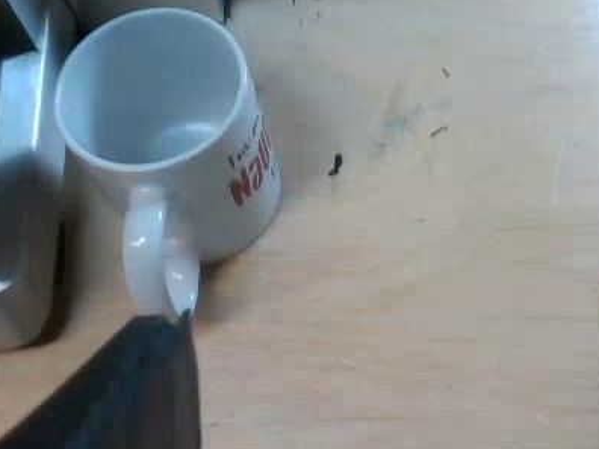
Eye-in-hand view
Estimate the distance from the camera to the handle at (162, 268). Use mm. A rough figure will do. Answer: ~367 mm
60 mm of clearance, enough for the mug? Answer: no
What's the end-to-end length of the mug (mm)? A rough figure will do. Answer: ~121 mm
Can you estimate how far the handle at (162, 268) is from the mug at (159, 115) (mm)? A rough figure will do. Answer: ~110 mm
